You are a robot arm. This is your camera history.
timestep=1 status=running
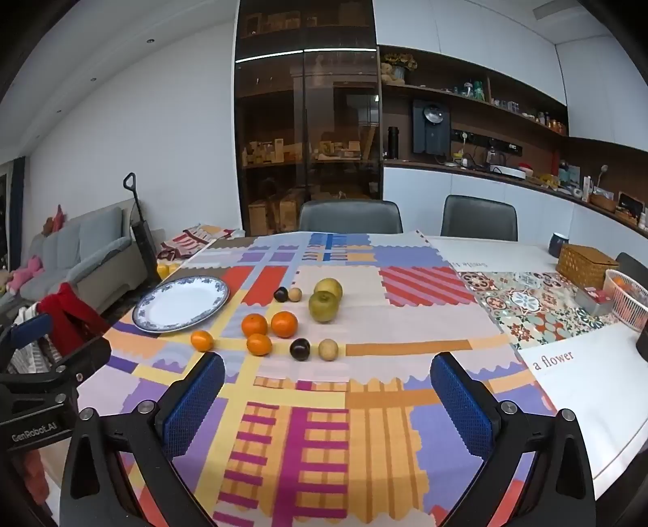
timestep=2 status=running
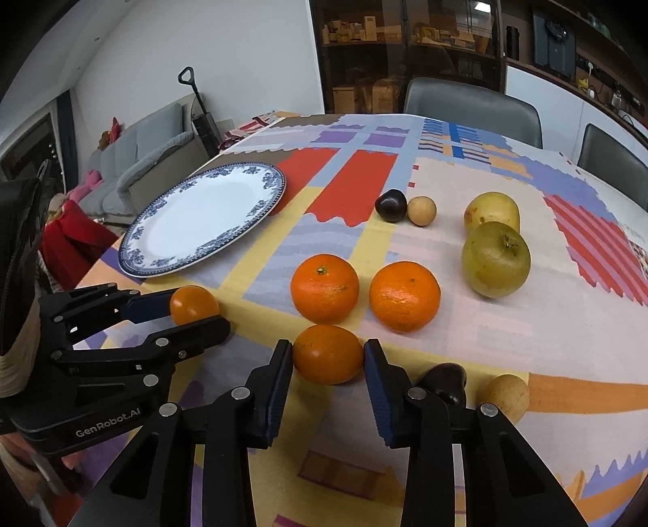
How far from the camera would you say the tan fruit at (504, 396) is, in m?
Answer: 0.09
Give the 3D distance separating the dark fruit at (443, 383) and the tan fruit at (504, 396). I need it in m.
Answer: 0.03
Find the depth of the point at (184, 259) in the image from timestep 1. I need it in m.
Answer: 1.32
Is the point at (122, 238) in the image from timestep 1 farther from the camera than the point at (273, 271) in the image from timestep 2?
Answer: yep
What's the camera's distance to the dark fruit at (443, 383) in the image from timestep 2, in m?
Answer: 0.10
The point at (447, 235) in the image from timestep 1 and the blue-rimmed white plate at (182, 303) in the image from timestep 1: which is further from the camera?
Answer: point at (447, 235) in the image from timestep 1
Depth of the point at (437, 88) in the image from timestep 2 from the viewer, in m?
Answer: 0.43
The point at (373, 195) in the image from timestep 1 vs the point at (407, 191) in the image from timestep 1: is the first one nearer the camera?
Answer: nope
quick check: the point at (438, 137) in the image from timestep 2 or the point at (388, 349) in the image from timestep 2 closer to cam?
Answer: point at (388, 349) in the image from timestep 2
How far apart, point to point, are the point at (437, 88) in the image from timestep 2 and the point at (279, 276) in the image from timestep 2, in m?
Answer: 0.60
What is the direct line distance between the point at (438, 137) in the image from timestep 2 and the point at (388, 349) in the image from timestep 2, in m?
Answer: 0.41
